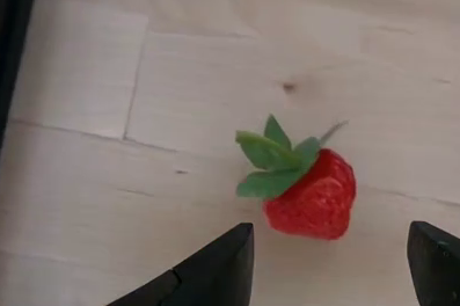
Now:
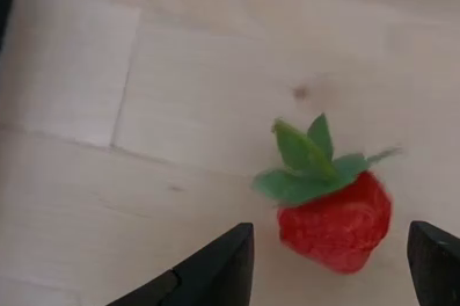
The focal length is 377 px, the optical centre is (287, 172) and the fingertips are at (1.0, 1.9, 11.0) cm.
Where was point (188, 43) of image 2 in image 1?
[190, 46]
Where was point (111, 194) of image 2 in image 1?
[125, 179]
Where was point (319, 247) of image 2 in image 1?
[302, 223]
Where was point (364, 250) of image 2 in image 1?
[341, 215]
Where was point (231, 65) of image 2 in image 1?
[227, 64]
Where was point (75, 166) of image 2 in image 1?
[92, 156]
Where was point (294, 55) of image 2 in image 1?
[283, 54]
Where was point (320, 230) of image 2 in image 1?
[300, 208]
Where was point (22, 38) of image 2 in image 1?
[40, 46]
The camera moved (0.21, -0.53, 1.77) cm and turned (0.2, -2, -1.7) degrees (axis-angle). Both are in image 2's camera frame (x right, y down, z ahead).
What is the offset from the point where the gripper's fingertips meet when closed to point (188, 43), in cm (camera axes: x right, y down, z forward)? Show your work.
In image 1: (190, 46)
Lens distortion: small
Without the rotation = (190, 46) rotated by (-0.2, 2, 1.7) degrees = (208, 46)
Shift in x = 208 − 188 = 20 px
Pixels from centre = 208 − 287 = -79 px
Depth = (focal length × move right − pixels from centre × move ahead) ÷ shift = (377 × 0.21 − (-79) × 1.77) ÷ 20 = (79.17 − (-139.83)) ÷ 20 = 219 ÷ 20 = 10.9 cm
Right of the camera = (x − centre x) × depth ÷ focal length = (188 − 287) × 10.9 ÷ 377 = -2.9 cm
Down from the camera = (y − centre y) × depth ÷ focal length = (43 − 172) × 10.9 ÷ 377 = -3.7 cm
Offset = (right, down, depth) − fingertips = (-2.9, -3.7, 10.9) − (1.0, 1.9, 11.0) = (-3.9, -5.6, -0.1) cm
Between the fingers? no
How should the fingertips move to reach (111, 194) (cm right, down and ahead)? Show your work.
In image 1: (125, 179)
Lens distortion: small
Without the rotation = (125, 179) rotated by (-0.2, 2, 1.7) degrees = (140, 176)
Shift in x = 140 − 111 = 29 px
Pixels from centre = 140 − 287 = -147 px
Depth = (focal length × move right − pixels from centre × move ahead) ÷ shift = (377 × 0.21 − (-147) × 1.77) ÷ 29 = (79.17 − (-260.19)) ÷ 29 = 339.36 ÷ 29 = 11.7 cm
Right of the camera = (x − centre x) × depth ÷ focal length = (111 − 287) × 11.7 ÷ 377 = -5.5 cm
Down from the camera = (y − centre y) × depth ÷ focal length = (194 − 172) × 11.7 ÷ 377 = 0.7 cm
Offset = (right, down, depth) − fingertips = (-5.5, 0.7, 11.7) − (1.0, 1.9, 11.0) = (-6.5, -1.2, 0.7) cm
Between the fingers? no
